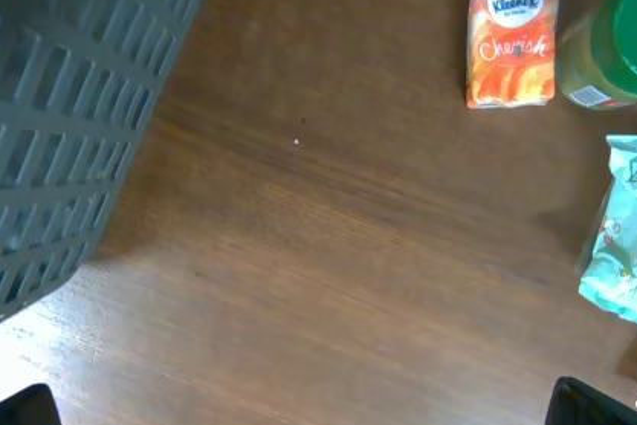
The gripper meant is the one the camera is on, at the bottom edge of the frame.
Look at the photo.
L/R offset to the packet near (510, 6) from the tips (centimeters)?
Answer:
Right: 13.0 centimeters
